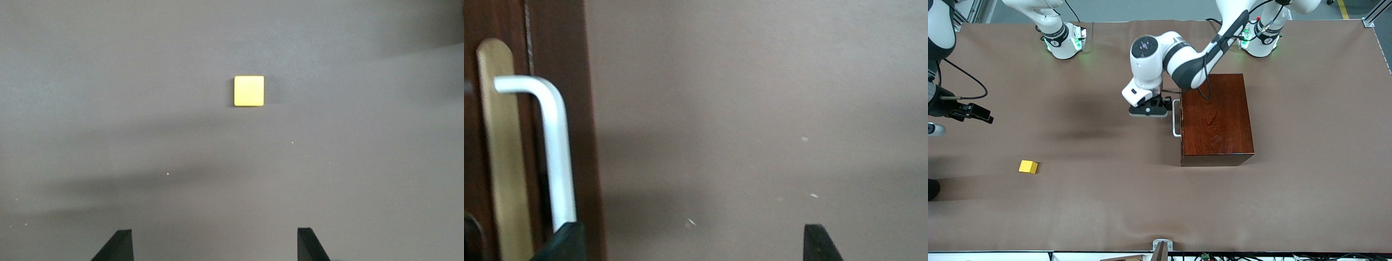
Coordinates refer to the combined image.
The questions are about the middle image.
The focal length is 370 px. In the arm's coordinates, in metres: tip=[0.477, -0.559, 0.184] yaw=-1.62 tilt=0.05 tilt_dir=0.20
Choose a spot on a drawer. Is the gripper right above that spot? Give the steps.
Drawer: at (464, 61)
Where the gripper would land: (709, 160)
Offset right in the picture ≈ -0.108 m
Offset up in the picture ≈ 0.085 m
Picture right, in the arm's axes = (cos(yaw), sin(yaw)) = (cos(-1.62), sin(-1.62)) = (-0.049, -0.999)
Picture up, in the arm's axes = (-sin(yaw), cos(yaw)) = (0.999, -0.049)
Move = offset right · picture right + offset up · picture up = -0.108 · (-0.049, -0.999) + 0.085 · (0.999, -0.049) = (0.090, 0.104) m
Goal = tip + move = (0.477, -0.559) + (0.090, 0.104) = (0.567, -0.455) m
Length of the move = √(0.090² + 0.104²) = 0.138 m
Lined up (within 0.02 m)? 0.138 ≥ 0.02, so no
